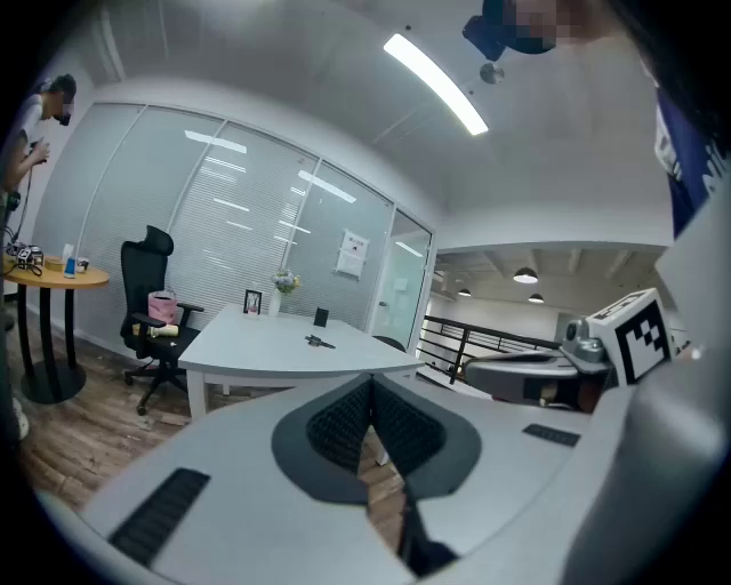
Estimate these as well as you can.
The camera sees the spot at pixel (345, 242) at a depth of 5.9 feet.
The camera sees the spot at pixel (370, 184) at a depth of 6.1 feet.
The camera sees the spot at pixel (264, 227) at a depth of 4.4 feet.
